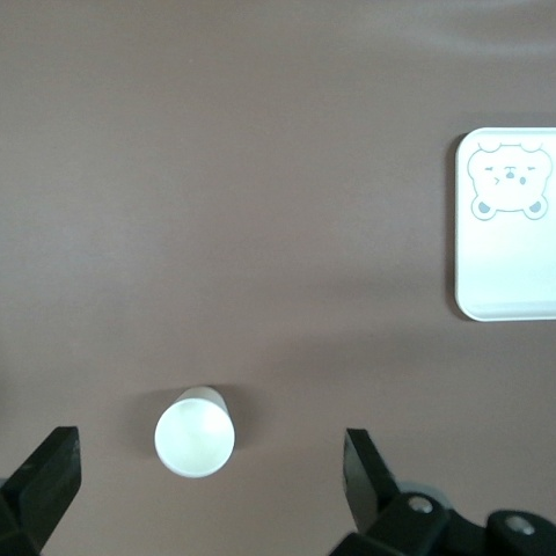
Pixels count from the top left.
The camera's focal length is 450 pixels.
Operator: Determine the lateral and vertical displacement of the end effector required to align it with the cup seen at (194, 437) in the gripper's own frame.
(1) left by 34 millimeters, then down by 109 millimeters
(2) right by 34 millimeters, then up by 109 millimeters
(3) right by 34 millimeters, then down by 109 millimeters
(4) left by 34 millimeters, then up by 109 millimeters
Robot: (1) left by 34 millimeters, then down by 109 millimeters
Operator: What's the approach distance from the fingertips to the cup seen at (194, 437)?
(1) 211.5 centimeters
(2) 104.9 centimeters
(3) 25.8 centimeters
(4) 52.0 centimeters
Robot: (3) 25.8 centimeters
